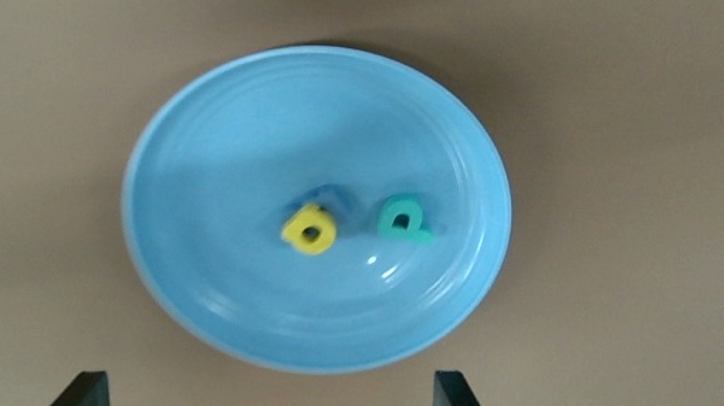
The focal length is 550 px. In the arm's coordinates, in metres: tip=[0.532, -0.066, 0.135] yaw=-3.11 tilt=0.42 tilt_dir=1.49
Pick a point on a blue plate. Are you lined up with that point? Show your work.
Blue plate: pixel (286, 125)
Going straight down, the gripper lands at: (300, 161)
Offset right in the picture ≈ -0.007 m
Offset up in the picture ≈ 0.020 m
Picture right, in the arm's axes = (cos(yaw), sin(yaw)) = (cos(-3.11), sin(-3.11)) = (-1.000, -0.032)
Picture up, in the arm's axes = (-sin(yaw), cos(yaw)) = (0.032, -1.000)
Move = offset right · picture right + offset up · picture up = -0.007 · (-1.000, -0.032) + 0.020 · (0.032, -1.000) = (0.008, -0.020) m
Target = tip + move = (0.532, -0.066) + (0.008, -0.020) = (0.540, -0.086) m
Length of the move = √(0.008² + (-0.020)²) = 0.022 m
Lined up (within 0.02 m)? 0.022 ≥ 0.02, so no
